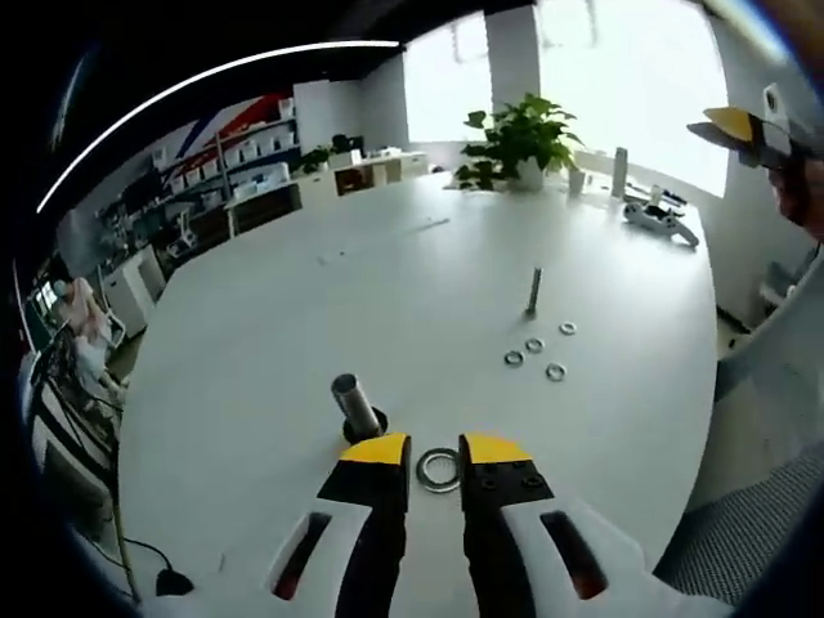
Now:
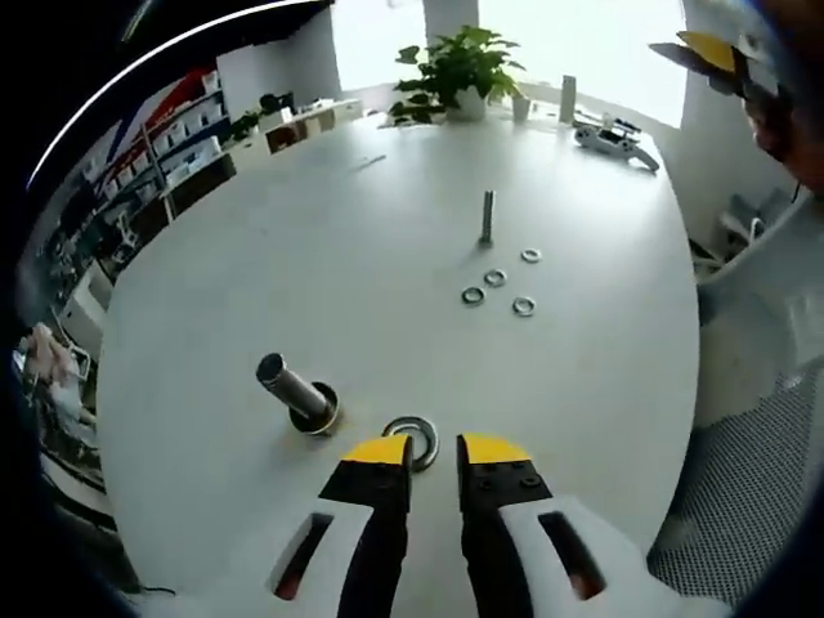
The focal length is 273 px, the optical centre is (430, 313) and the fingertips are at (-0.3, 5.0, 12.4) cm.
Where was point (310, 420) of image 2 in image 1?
[358, 435]
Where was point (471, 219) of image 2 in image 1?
[520, 290]
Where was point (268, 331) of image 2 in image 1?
[319, 353]
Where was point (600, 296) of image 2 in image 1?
[623, 368]
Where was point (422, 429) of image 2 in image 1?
[452, 458]
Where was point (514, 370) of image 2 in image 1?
[538, 422]
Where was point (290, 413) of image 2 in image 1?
[344, 426]
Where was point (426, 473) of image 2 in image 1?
[447, 495]
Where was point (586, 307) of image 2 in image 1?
[609, 376]
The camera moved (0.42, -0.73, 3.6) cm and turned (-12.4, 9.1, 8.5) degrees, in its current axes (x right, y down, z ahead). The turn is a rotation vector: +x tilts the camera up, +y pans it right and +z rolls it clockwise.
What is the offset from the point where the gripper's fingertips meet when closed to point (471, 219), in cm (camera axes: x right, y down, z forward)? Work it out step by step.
In image 1: (520, 290)
Lens distortion: small
With the camera's turn undone = (520, 290) rotated by (12.4, -9.1, -8.5) degrees = (468, 220)
Disparity in x = 468 - 471 = -3 px, too small to triangulate
Estimated depth ~ 29.7 cm
Right of the camera ~ 4.7 cm
Down from the camera ~ -10.8 cm
From the fingertips = (right, down, depth) - fingertips = (4.7, -10.8, 29.7) - (-0.3, 5.0, 12.4) = (5.0, -15.8, 17.3) cm
Between the fingers? no
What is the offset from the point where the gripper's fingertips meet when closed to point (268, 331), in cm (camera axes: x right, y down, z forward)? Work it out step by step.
In image 1: (319, 353)
Lens distortion: too large to triangulate
Estimated depth ~ 21.3 cm
Right of the camera ~ -14.6 cm
Down from the camera ~ 1.6 cm
From the fingertips = (right, down, depth) - fingertips = (-14.6, 1.6, 21.3) - (-0.3, 5.0, 12.4) = (-14.3, -3.4, 8.9) cm
Between the fingers? no
